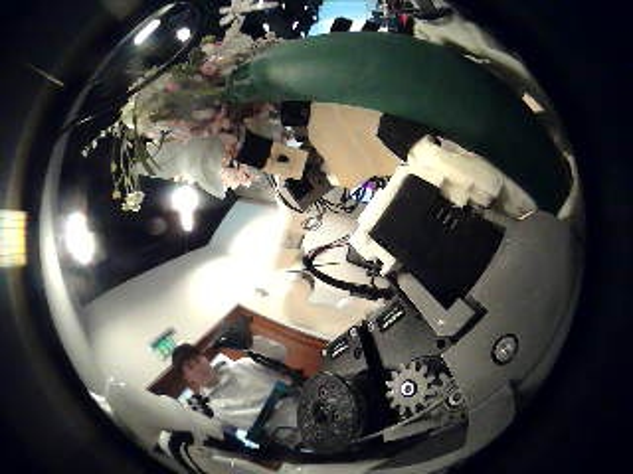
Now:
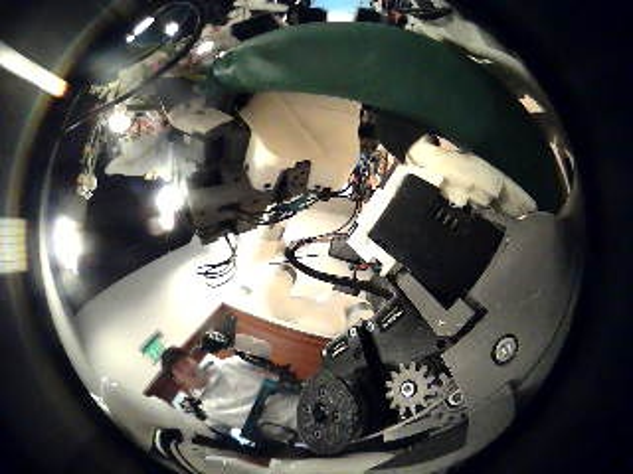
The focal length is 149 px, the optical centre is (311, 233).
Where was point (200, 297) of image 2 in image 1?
[216, 297]
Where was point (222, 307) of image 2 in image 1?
[238, 308]
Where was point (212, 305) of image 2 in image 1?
[228, 305]
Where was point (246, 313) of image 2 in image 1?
[261, 315]
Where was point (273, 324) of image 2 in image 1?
[289, 328]
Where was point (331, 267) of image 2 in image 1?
[349, 275]
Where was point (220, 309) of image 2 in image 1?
[236, 310]
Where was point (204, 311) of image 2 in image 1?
[220, 311]
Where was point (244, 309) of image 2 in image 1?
[259, 311]
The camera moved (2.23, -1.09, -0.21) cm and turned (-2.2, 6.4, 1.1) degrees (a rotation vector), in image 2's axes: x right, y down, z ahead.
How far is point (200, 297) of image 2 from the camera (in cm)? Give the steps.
Match in image 1: (216, 297)
Lens distortion: too large to triangulate
Depth by eye ≈ 150.1 cm
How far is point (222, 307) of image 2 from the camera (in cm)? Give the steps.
Match in image 1: (238, 308)
Lens distortion: too large to triangulate
Depth by eye ≈ 146.4 cm
